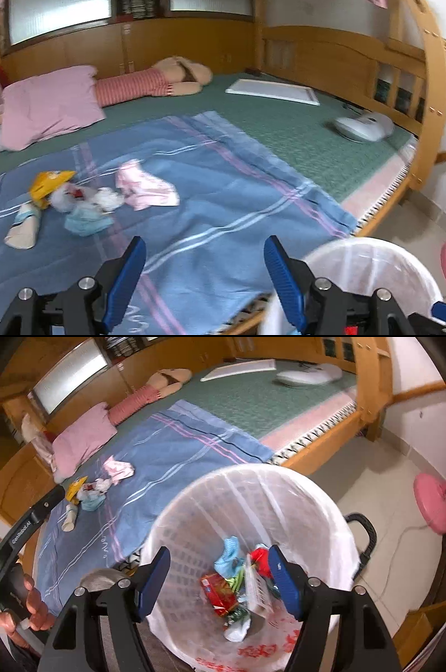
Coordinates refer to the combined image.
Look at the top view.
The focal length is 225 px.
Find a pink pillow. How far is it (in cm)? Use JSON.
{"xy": [49, 109], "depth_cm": 75.0}
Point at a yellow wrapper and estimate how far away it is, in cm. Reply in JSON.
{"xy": [49, 184], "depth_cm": 37.7}
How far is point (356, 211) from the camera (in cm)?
40.9
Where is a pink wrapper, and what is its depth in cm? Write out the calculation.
Position in the image: (146, 190)
Endpoints: (133, 208), (155, 176)
Span in pixels = √((155 - 133)² + (208 - 176)²) = 39 px
True span ≈ 7.4 cm
Depth = focal length × true span / span in pixels = 225 × 7.4 / 39 = 42.7 cm
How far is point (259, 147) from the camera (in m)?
0.607
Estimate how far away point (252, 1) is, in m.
1.365
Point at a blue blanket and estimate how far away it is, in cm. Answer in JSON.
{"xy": [213, 212], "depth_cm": 41.2}
